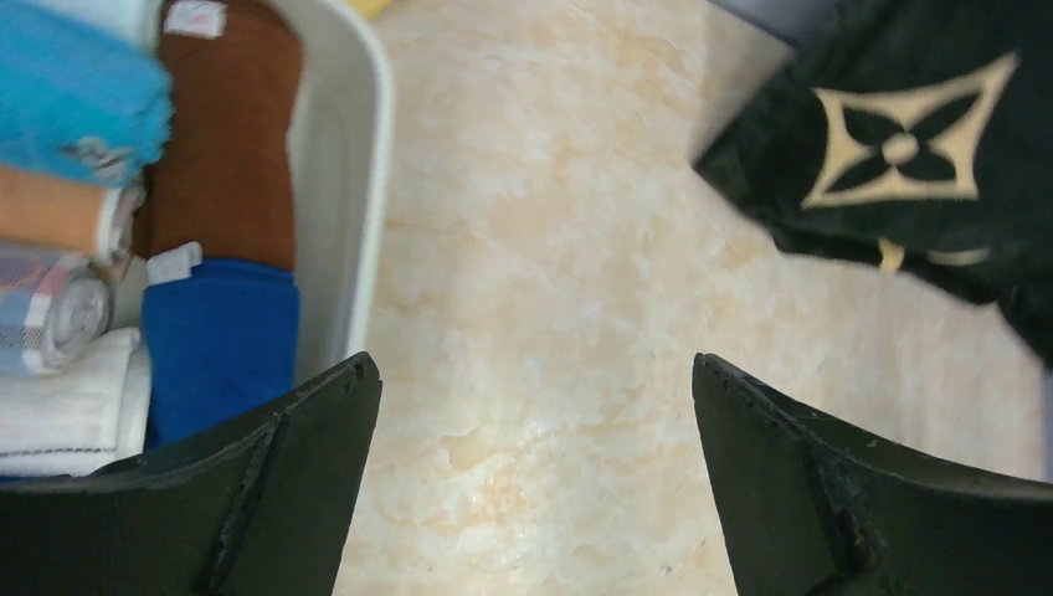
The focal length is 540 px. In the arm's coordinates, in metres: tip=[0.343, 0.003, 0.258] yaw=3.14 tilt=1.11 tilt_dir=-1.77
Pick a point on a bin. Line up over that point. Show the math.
Bin: pixel (340, 186)
Going straight down, the gripper lands at: (405, 389)
Error right in the image: about -0.053 m
Error up in the image: about 0.127 m
Image right, in the arm's axes = (cos(yaw), sin(yaw)) = (cos(3.14), sin(3.14)) = (-1.000, 0.002)
Image up, in the arm's axes = (-sin(yaw), cos(yaw)) = (-0.002, -1.000)
Move = error right * image right + error up * image up = -0.053 * (-1.000, 0.002) + 0.127 * (-0.002, -1.000) = (0.053, -0.127) m
New position = tip + move = (0.343, 0.003) + (0.053, -0.127) = (0.396, -0.124) m
Length of the move = sqrt(0.053^2 + (-0.127)^2) = 0.138 m
Lined up before moving (within 0.02 m)? 0.138 >= 0.02, so no
